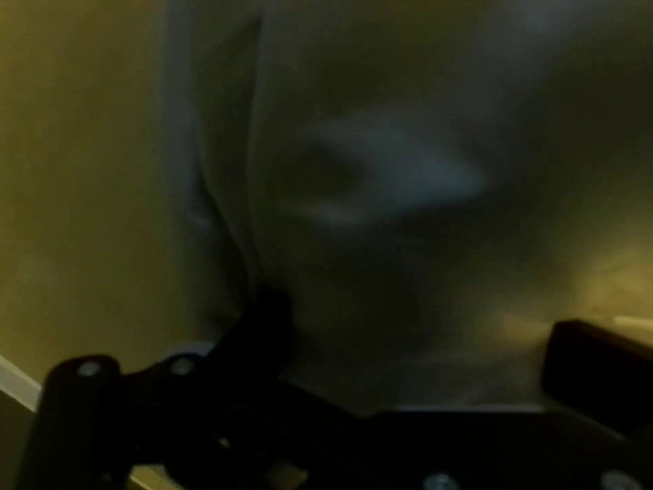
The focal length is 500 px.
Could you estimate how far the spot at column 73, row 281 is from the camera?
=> Approximately 16.0 centimetres
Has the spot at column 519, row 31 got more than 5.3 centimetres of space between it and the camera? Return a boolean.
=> True
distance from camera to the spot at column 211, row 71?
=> Approximately 13.1 centimetres
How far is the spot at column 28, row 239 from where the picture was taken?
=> Approximately 15.7 centimetres
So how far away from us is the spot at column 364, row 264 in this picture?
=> Approximately 13.2 centimetres
